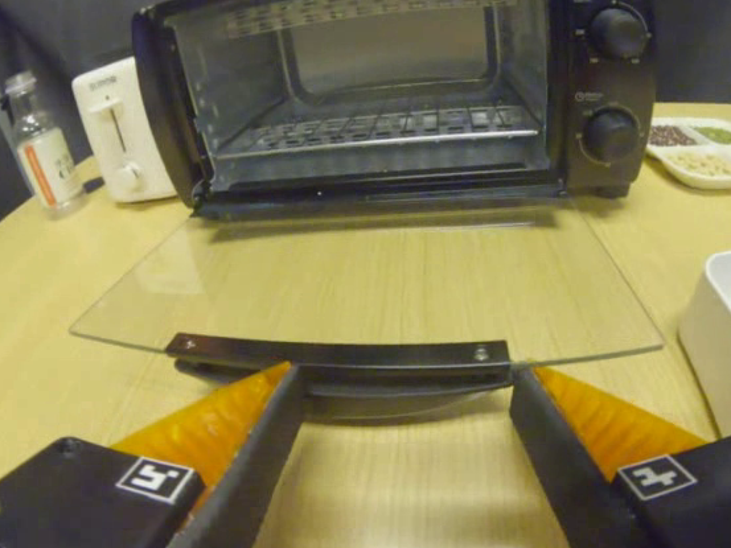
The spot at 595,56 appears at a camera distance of 0.191 m.
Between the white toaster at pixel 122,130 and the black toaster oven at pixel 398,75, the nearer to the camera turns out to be the white toaster.
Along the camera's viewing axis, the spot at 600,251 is 0.232 m out.
